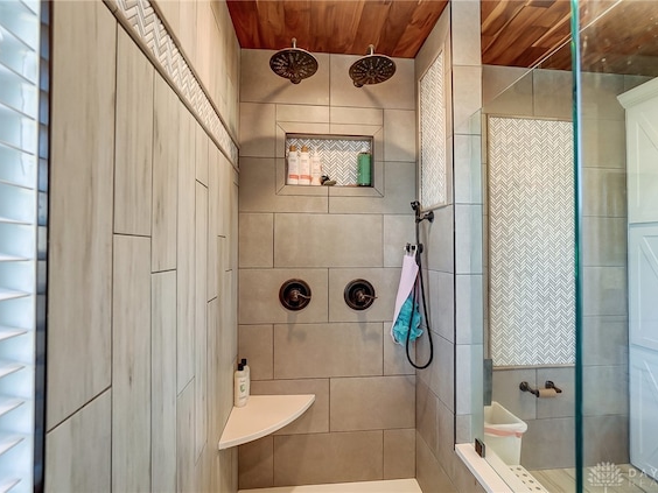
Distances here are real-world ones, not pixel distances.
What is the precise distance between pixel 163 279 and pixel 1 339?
524 millimetres

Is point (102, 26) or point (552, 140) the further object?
point (552, 140)

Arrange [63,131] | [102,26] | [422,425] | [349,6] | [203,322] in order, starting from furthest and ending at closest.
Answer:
[422,425], [349,6], [203,322], [102,26], [63,131]

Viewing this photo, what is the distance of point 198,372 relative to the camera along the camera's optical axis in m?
1.26

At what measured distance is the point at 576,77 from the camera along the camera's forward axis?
1.09 meters

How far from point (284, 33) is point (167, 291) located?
5.60ft

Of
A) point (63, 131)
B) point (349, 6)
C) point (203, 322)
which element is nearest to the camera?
point (63, 131)

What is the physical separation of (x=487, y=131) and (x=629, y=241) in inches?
30.9

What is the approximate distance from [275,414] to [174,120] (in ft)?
5.14

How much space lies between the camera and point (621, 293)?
137cm

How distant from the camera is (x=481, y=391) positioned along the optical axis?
1633 millimetres

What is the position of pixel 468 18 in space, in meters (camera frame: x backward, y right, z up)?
(-1.67, 0.71, 1.16)

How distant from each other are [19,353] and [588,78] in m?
1.69

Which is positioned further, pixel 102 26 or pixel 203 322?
pixel 203 322

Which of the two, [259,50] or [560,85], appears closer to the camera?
[560,85]

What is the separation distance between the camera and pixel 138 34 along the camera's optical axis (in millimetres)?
750

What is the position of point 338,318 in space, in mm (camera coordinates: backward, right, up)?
(-2138, 66, -460)

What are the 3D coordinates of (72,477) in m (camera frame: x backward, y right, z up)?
(-0.55, -0.40, -0.36)

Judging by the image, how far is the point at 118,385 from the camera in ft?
2.28

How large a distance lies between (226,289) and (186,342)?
657 millimetres

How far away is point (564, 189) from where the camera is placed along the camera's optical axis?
57.5 inches

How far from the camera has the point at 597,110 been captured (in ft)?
4.05

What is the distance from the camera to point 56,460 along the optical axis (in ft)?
1.68
